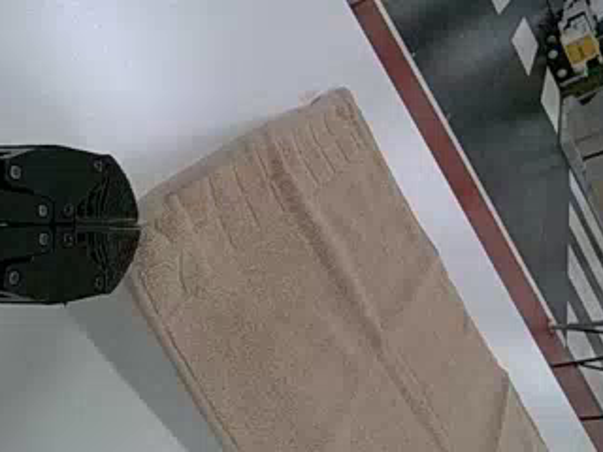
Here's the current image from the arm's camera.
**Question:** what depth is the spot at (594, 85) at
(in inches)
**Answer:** Approx. 283.8 inches

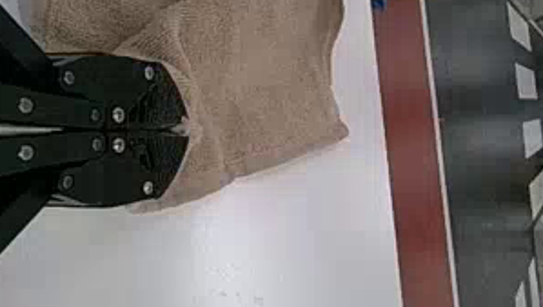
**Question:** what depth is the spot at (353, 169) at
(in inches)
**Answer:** Approx. 18.2 inches

